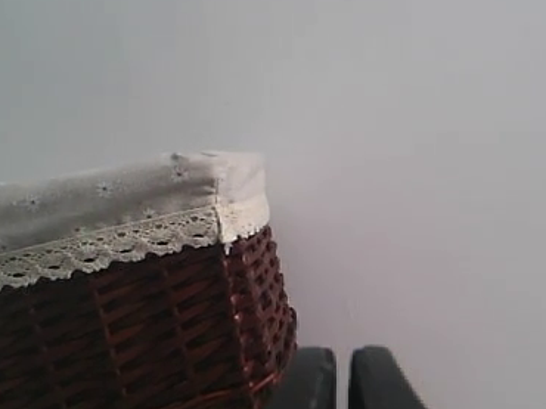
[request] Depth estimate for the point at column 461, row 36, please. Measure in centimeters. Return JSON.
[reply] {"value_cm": 63.1}
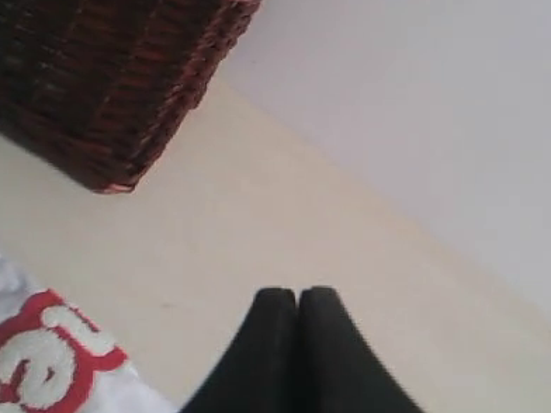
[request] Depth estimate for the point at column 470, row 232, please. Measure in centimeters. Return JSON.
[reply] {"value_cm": 75.3}
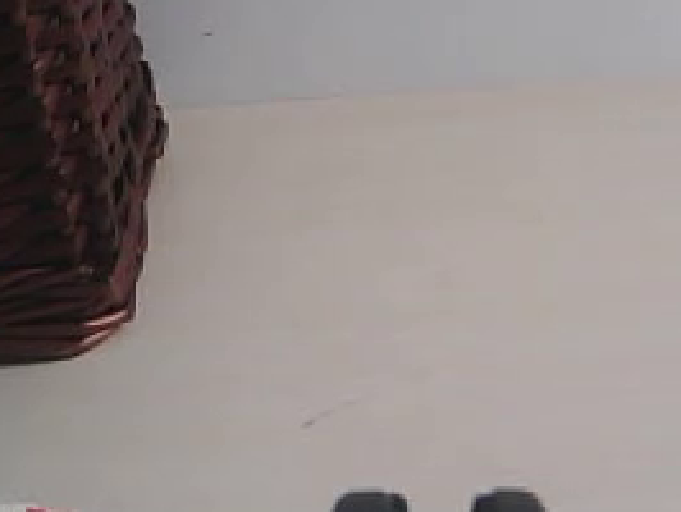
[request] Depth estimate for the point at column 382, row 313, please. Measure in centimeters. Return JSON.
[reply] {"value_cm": 51.7}
